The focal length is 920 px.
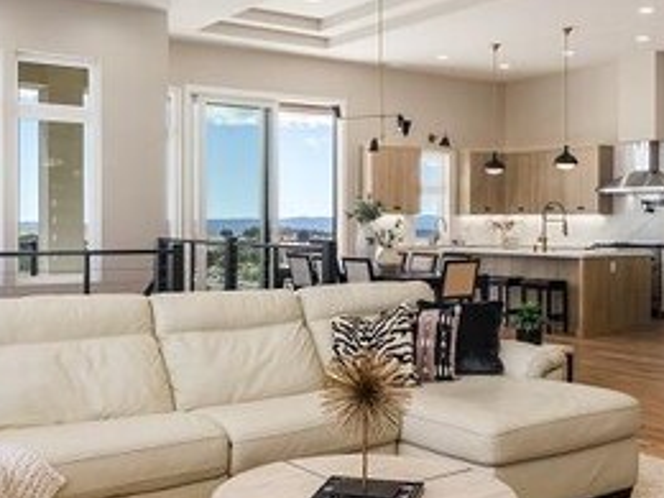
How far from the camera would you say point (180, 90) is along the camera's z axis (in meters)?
10.9

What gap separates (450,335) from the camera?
14.4 feet

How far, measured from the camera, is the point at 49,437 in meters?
3.41

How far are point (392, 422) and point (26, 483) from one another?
143 cm

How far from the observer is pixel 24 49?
28.3ft

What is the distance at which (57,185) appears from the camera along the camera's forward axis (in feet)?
29.4

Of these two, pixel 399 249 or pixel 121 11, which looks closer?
pixel 121 11

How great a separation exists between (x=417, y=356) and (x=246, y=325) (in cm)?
82

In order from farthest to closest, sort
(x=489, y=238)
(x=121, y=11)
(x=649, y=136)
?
(x=489, y=238) > (x=649, y=136) > (x=121, y=11)

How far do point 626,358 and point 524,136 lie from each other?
6.06 metres

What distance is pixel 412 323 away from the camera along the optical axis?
4.42 meters

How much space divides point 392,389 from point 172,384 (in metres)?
1.61

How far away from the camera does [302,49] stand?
11.4 meters

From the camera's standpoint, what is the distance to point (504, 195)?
43.8 feet

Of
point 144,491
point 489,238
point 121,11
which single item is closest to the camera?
point 144,491

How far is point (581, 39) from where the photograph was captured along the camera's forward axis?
10434 millimetres

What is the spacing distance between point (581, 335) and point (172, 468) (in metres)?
6.71

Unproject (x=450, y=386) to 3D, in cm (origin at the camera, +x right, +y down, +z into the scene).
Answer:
(55, 63, 418)

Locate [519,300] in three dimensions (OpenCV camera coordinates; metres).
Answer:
(2.14, 0.58, 10.26)

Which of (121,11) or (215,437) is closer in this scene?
(215,437)

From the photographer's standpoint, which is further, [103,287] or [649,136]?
[649,136]

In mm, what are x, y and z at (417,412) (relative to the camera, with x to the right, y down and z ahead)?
(368, 693, 3864)

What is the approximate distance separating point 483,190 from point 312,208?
278cm
